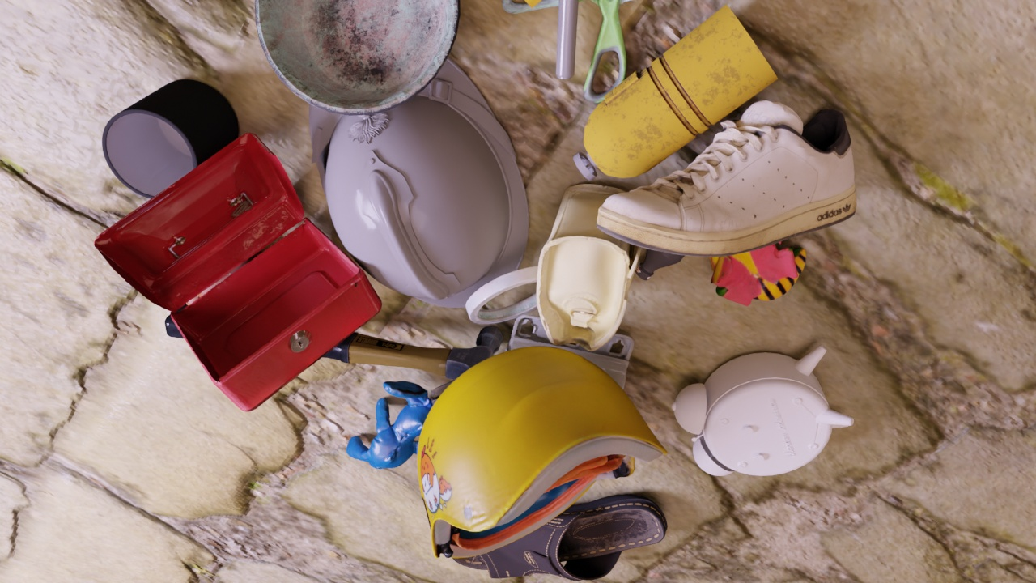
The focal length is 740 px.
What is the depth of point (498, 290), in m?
0.697
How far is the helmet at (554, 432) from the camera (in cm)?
66.4
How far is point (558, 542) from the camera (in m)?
0.843
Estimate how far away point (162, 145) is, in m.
0.607
